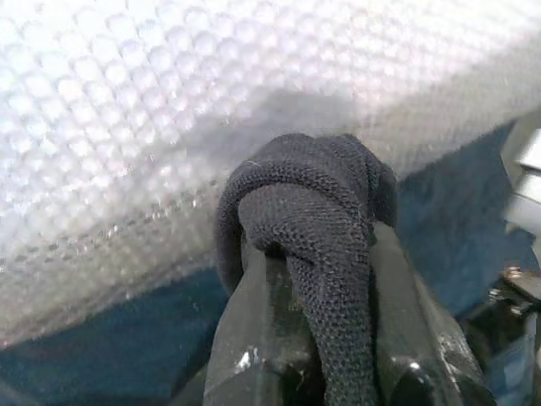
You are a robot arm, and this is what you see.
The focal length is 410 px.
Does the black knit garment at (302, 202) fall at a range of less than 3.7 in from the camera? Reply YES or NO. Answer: YES
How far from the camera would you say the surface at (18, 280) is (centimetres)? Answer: 19.7 cm
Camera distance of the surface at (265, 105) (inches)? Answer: 7.1 in
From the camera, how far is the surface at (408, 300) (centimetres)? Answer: 6.4 cm
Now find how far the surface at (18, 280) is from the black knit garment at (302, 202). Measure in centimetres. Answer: 18.3 cm
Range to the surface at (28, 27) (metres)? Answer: 0.132 m
